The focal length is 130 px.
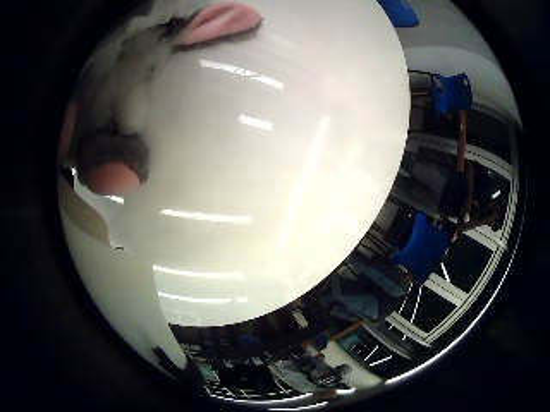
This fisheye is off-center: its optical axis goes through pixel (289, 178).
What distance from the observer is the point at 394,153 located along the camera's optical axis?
0.208 m

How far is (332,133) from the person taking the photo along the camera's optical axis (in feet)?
0.419

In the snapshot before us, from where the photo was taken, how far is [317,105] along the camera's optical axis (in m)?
0.111

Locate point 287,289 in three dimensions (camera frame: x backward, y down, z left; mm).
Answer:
(-178, 204, 5)

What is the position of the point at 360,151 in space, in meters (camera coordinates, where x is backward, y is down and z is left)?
(-0.156, -0.031, -0.092)

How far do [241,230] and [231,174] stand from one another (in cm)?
5.7

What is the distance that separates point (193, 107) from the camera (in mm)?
68

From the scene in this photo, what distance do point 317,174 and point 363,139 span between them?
0.279 feet

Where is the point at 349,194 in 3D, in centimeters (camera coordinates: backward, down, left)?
(-17.0, 2.8, -8.3)

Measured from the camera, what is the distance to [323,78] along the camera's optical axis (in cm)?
10.5

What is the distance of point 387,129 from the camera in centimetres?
17.5

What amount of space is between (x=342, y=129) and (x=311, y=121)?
4.3 cm

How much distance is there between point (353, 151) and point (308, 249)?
14.6cm

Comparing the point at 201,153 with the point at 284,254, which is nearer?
the point at 201,153

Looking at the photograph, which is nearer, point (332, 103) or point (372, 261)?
point (332, 103)

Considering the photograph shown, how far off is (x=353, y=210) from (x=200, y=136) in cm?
21.3

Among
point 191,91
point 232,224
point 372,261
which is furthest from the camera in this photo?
point 372,261

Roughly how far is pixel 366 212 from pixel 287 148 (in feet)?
0.651

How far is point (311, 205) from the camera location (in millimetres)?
142

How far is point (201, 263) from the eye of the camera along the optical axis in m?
0.098

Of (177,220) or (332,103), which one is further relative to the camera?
(332,103)

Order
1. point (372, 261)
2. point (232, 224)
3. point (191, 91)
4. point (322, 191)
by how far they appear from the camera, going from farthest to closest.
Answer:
point (372, 261), point (322, 191), point (232, 224), point (191, 91)

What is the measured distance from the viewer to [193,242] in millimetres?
91
